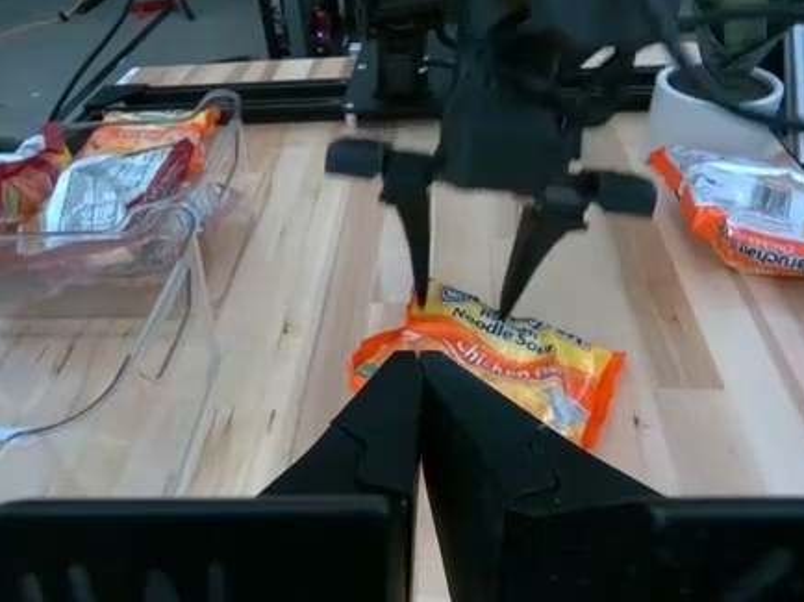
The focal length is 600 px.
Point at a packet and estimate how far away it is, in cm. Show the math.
Location: (764, 212)
Endpoints: (754, 270), (771, 164)
Span in the image = √((771 - 754)² + (270 - 164)²) = 107 px
Physical span ≈ 8.1 cm
Distance from the camera = focal length · physical span / span in the image = 600 · 8.1 / 107 = 45.4 cm
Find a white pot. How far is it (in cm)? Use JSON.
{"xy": [693, 123], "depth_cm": 50.5}
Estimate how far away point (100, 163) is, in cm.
47.1
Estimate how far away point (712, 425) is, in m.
0.347
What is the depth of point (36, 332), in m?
0.451
